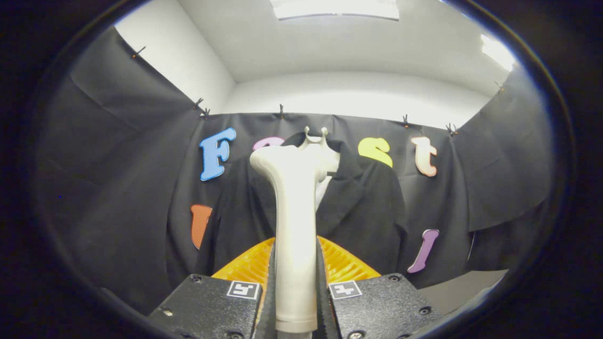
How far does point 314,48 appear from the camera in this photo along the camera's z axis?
1.49 metres

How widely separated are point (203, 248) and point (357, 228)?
1.029 feet

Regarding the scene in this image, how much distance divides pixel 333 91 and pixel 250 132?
1.06 meters

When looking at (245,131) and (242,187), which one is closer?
(242,187)

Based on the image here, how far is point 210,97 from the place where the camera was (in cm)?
166.4

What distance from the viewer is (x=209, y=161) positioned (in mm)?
915

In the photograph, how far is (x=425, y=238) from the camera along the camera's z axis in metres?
0.64

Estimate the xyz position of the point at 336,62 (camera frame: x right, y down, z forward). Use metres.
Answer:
(0.425, -1.466, 1.639)

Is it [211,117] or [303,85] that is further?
[303,85]

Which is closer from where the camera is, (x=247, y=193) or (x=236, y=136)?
(x=247, y=193)

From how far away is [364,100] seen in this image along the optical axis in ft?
4.61

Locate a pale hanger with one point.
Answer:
(318, 142)

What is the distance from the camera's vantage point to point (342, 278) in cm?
7.8

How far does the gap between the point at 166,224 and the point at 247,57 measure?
221.4cm

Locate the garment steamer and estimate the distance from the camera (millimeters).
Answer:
(294, 224), 119 millimeters

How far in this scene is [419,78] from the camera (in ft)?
4.64

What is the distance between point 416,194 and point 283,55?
2105 mm

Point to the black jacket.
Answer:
(363, 208)

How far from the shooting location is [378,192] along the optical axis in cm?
32.1

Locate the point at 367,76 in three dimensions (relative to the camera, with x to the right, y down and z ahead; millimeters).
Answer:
(761, -1220, 1584)
